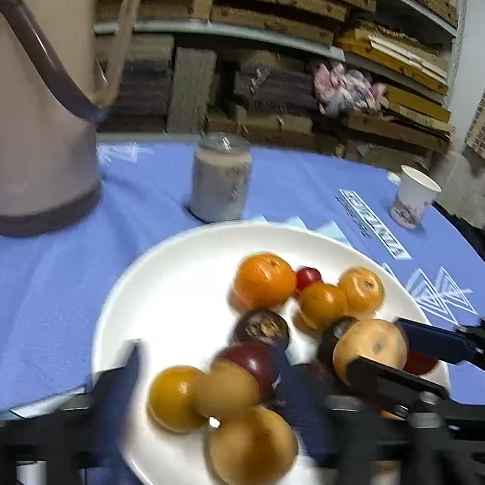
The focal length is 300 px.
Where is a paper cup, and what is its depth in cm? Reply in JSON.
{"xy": [412, 196], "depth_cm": 36.2}
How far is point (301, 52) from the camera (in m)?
1.033
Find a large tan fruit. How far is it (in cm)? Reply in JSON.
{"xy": [369, 350], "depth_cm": 13.5}
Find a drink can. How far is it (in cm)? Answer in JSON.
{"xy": [220, 177], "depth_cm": 29.0}
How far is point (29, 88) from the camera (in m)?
0.187
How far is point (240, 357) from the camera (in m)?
0.154
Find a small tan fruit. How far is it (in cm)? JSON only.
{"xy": [228, 388], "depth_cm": 12.6}
